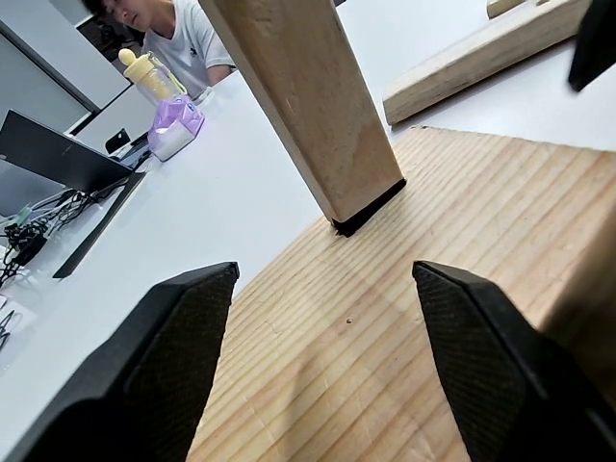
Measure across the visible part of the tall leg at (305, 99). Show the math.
Physical size ≈ 4.7 cm
Edges: (269, 121), (359, 68)
Size in pixels = √((359 - 269)² + (121 - 68)²) = 104 px
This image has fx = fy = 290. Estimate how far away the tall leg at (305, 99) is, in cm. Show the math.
Depth = focal length · physical size / size in pixels = 290 · 4.7 / 104 = 13.1 cm
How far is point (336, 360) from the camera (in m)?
0.117
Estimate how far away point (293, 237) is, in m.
0.187
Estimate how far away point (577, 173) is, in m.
0.107
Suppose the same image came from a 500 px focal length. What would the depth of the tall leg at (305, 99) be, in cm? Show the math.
Depth = focal length · physical size / size in pixels = 500 · 4.7 / 104 = 22.6 cm
